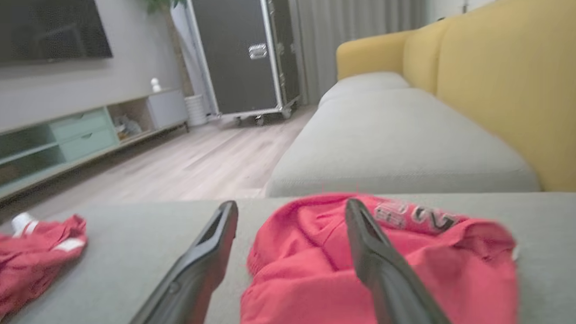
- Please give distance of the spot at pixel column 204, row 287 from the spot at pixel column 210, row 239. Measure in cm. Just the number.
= 1.7
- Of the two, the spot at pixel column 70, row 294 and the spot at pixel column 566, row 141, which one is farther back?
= spot at pixel column 566, row 141
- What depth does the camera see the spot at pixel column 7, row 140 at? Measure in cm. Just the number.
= 172.8
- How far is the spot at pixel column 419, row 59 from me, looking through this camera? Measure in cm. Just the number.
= 170.4
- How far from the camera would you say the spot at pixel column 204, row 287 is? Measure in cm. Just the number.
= 7.3
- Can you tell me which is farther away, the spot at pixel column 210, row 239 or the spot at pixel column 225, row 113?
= spot at pixel column 225, row 113
